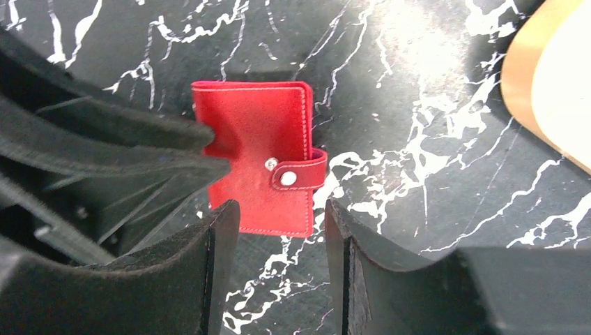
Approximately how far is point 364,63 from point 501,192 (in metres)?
0.122

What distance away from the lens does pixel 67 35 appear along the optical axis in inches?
7.88

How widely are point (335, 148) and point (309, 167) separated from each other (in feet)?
0.099

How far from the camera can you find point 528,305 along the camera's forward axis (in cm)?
3.0

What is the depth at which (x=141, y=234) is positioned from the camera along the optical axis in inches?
6.34

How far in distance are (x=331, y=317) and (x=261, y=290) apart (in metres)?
0.066

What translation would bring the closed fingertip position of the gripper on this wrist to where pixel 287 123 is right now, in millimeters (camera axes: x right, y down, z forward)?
(3, -46, 32)

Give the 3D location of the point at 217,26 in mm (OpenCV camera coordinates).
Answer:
(-47, -87, 182)

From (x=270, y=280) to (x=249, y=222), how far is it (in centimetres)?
7.5

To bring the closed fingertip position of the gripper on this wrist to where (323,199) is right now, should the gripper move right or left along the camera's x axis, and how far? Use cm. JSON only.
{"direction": "right", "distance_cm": 2.7}

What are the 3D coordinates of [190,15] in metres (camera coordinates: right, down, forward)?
(-0.064, -0.094, 0.182)

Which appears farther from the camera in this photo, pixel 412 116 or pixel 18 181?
pixel 412 116

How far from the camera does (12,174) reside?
0.311 feet

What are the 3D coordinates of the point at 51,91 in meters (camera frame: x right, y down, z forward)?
(-0.104, -0.033, 0.127)

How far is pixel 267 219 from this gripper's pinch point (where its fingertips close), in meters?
0.064

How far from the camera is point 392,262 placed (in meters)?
0.071

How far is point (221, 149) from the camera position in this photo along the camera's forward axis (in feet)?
0.660

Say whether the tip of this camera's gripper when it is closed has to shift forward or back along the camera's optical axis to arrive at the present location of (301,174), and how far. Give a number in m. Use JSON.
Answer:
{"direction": "forward", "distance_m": 0.033}

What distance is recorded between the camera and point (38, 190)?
104 millimetres

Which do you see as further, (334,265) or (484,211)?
(484,211)

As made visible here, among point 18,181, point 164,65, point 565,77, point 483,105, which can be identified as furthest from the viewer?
point 164,65

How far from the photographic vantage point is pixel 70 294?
0.134 feet

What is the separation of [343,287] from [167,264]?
5.3 cm

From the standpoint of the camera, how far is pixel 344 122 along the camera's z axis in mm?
193

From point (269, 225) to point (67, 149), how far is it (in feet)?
0.430

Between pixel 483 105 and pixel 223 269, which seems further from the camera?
pixel 483 105

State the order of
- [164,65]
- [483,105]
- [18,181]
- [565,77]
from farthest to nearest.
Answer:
[164,65] → [483,105] → [565,77] → [18,181]
